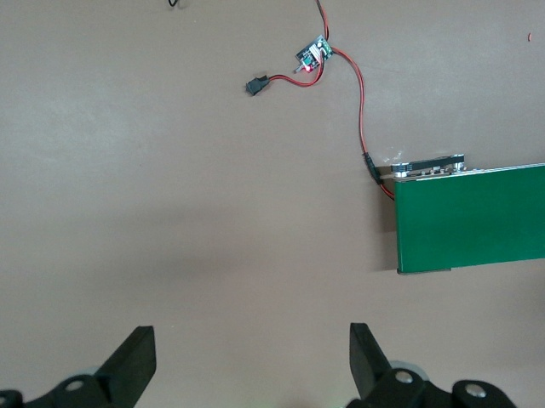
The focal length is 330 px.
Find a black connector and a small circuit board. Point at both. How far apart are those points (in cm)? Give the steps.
Black connector: pixel (256, 84), depth ~ 52.7 cm
Small circuit board: pixel (317, 53), depth ~ 51.8 cm
Gap in the image plane ~ 10.6 cm
Depth gap = 52.7 - 51.8 = 0.9 cm
Straight-line distance = sqrt(gap in the image plane**2 + depth gap**2) = sqrt(10.6**2 + 0.9**2) = 10.6 cm
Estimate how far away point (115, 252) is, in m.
0.60
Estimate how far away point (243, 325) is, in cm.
62.5
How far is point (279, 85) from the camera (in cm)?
53.7
